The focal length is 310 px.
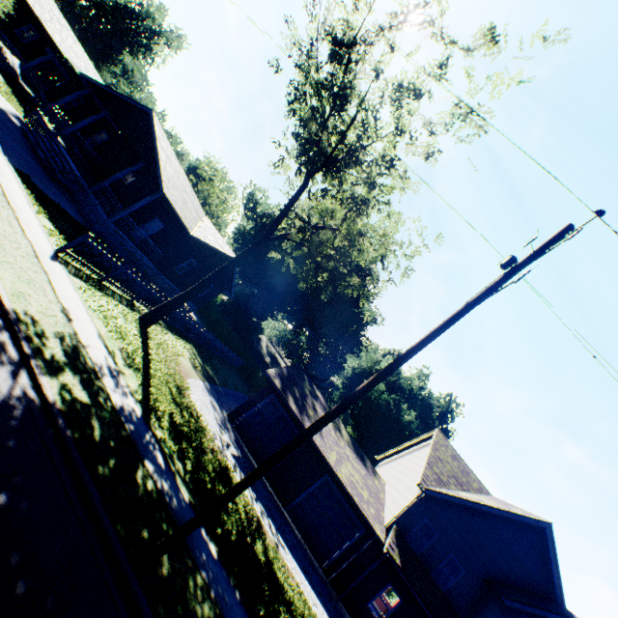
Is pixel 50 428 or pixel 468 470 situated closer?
pixel 50 428

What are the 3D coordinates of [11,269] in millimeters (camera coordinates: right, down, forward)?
(-7276, -955, 7547)

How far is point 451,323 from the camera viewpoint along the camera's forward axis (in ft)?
23.1

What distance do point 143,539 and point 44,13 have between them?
46.0m

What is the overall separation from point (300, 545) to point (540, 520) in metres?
13.0

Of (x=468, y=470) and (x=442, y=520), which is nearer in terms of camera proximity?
(x=442, y=520)

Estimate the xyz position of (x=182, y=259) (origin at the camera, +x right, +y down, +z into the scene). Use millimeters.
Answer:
(-9635, -3802, 23625)

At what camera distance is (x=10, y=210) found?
9.48m

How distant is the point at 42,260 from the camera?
9414 mm

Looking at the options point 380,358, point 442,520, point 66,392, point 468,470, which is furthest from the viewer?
point 380,358

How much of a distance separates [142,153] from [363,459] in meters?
24.5

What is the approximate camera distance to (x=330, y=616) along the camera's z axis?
13055 mm

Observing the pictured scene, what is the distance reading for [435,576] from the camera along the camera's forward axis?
2448 centimetres

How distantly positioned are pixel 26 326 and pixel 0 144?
11.4m

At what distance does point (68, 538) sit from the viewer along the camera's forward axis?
4680mm

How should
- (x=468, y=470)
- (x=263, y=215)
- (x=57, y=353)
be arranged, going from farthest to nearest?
(x=263, y=215), (x=468, y=470), (x=57, y=353)

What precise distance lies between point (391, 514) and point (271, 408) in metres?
8.98

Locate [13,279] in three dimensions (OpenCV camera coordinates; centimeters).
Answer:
(-706, -70, 737)

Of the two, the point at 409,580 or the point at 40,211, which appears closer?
the point at 40,211

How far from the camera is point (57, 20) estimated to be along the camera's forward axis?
31.8 metres

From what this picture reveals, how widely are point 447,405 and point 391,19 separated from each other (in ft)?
197

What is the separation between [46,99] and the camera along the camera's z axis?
26344 mm

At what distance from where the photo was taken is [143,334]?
1404 centimetres
